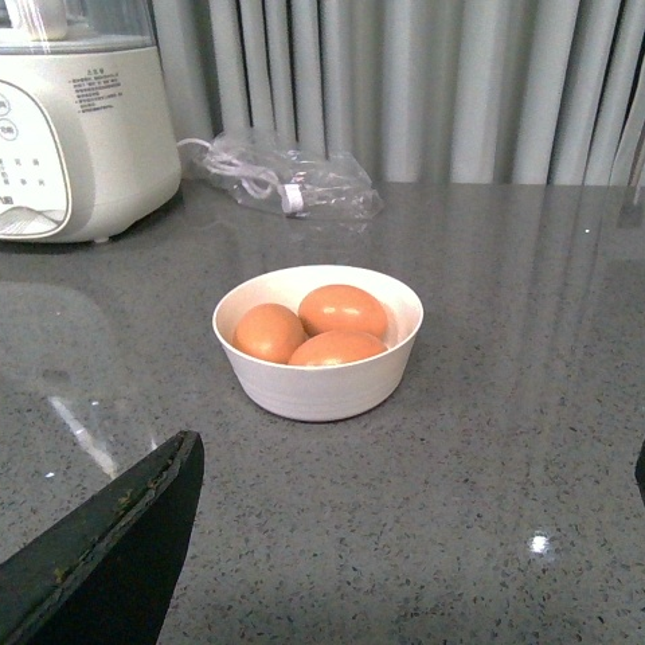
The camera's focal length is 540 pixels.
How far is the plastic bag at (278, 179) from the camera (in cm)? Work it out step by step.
True span ≈ 7.4 cm
Edge pixels: (271, 211), (287, 147)
Apparent span = √((287 - 271)² + (211 - 147)²) = 66 px
Depth = focal length · true span / apparent span = 540 · 7.4 / 66 = 60.5 cm
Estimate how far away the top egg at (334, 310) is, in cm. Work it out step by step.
True span ≈ 5.3 cm
Edge pixels: (298, 309), (384, 312)
Apparent span = √((384 - 298)² + (312 - 309)²) = 86 px
Depth = focal length · true span / apparent span = 540 · 5.3 / 86 = 33.3 cm
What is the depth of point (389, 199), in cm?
63.8
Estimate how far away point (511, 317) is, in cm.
39.4
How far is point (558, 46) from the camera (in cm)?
61.8
